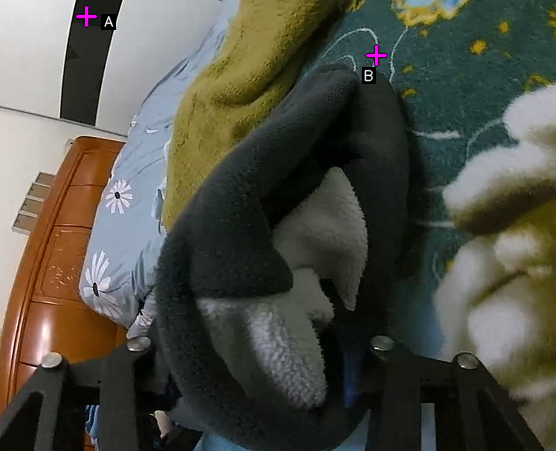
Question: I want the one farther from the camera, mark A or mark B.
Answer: mark A

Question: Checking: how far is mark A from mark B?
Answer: Just about 71.0 in.

